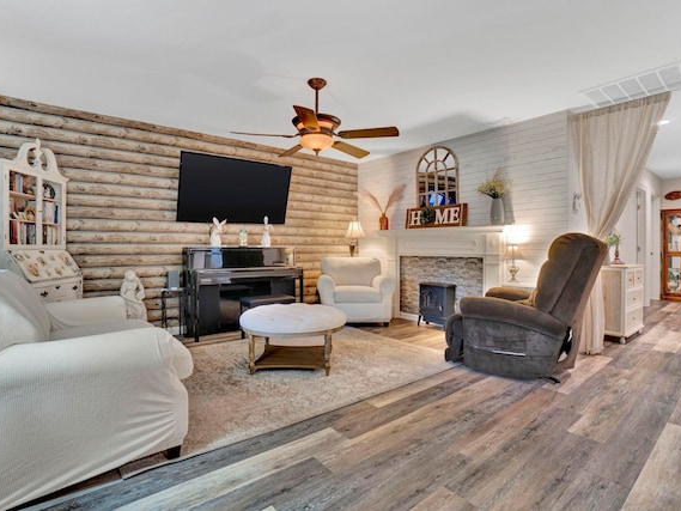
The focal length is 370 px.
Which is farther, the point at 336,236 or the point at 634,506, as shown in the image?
the point at 336,236

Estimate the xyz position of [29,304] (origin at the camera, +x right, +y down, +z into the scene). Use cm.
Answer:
(-182, 29, 210)

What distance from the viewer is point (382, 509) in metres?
1.56

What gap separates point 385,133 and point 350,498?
264cm

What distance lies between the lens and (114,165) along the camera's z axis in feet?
13.6

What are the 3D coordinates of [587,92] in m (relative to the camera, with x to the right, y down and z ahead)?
(2.37, -1.57, 3.61)

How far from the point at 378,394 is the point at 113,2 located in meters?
3.13

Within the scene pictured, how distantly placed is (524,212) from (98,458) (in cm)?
446

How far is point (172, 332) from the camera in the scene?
15.0 ft

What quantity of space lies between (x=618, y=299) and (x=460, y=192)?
219 centimetres

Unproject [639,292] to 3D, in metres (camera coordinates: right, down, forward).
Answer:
(3.72, 0.46, 4.68)

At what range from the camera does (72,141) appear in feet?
12.8

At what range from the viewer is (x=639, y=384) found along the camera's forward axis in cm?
299

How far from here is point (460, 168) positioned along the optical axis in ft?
16.4

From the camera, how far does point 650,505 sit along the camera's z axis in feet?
5.31

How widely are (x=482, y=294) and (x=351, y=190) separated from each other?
289cm

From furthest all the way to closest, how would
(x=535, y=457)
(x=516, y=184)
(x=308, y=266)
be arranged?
1. (x=308, y=266)
2. (x=516, y=184)
3. (x=535, y=457)

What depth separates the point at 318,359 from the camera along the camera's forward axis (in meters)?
3.34

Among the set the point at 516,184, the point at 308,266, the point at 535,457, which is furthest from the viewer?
the point at 308,266

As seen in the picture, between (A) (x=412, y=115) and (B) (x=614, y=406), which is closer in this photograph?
(B) (x=614, y=406)

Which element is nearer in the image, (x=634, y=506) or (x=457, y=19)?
(x=634, y=506)

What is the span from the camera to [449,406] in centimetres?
255

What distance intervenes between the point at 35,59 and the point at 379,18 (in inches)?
108
